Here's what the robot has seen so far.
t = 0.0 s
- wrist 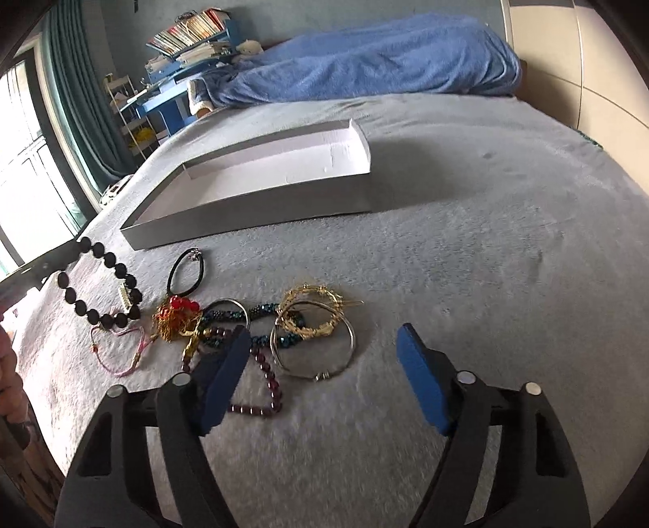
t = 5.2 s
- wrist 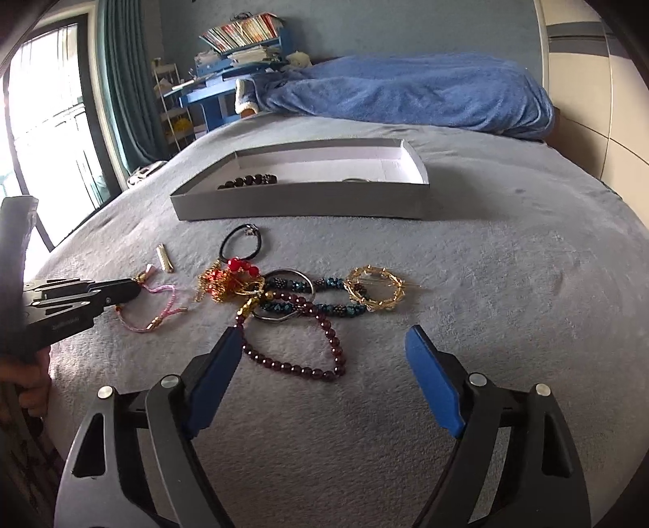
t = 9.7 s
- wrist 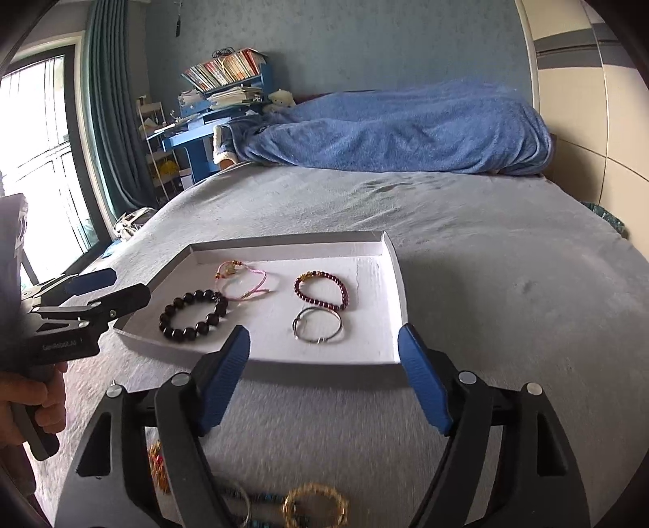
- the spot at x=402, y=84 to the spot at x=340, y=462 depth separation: 44.3 in.
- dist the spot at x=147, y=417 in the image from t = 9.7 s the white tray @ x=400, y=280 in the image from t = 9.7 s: 8.3 in.
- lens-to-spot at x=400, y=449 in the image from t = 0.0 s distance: 3.4 in.
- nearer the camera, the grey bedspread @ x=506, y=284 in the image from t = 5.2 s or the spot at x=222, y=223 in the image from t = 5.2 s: The grey bedspread @ x=506, y=284 in the image from t = 5.2 s.
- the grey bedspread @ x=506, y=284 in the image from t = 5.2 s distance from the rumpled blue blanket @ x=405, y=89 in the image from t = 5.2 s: 37.1 in.
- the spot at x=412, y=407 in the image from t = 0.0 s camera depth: 3.9 in.
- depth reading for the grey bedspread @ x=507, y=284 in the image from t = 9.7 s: 9.4 in.
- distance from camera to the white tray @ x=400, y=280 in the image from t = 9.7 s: 8.7 in.
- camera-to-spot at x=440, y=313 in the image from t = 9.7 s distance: 8.9 in.
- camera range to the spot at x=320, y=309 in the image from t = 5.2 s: 6.0 in.
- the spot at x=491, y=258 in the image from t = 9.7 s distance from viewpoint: 11.4 in.
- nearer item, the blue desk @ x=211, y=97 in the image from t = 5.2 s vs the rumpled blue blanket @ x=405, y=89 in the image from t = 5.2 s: The rumpled blue blanket.
